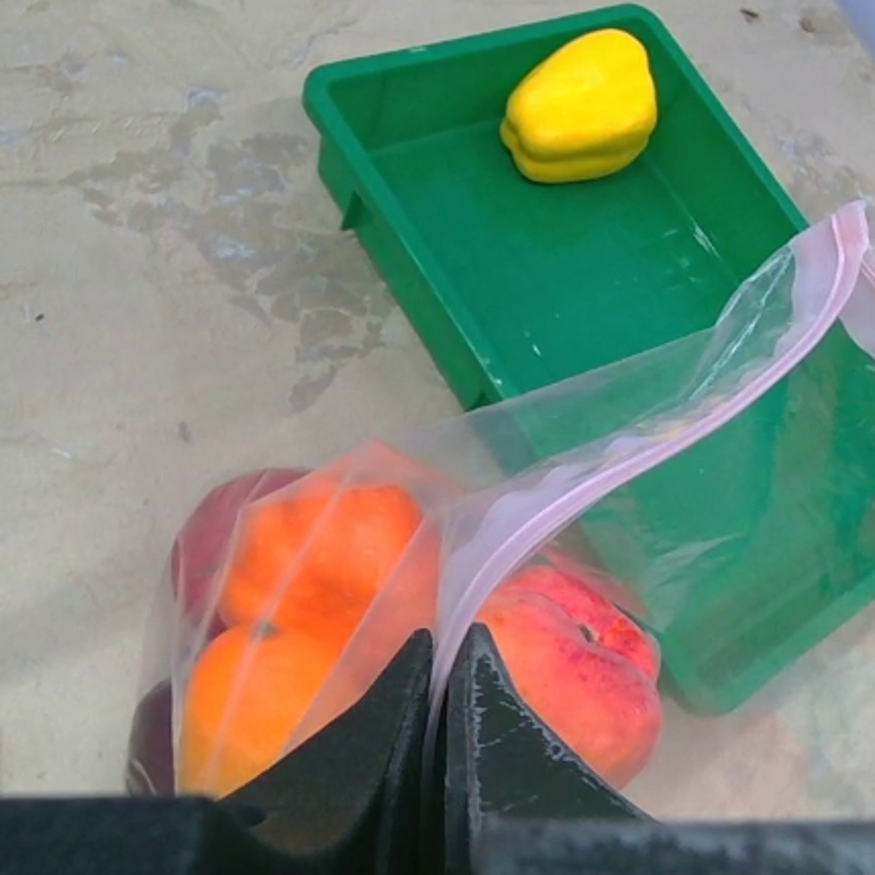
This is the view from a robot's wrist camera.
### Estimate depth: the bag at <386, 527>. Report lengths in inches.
Close to 11.2 in.

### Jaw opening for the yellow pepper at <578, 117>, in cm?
9.2 cm or so.

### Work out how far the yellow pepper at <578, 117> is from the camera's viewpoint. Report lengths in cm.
Around 49.7 cm.

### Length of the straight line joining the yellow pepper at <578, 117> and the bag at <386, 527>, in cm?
About 32.0 cm, straight-line.

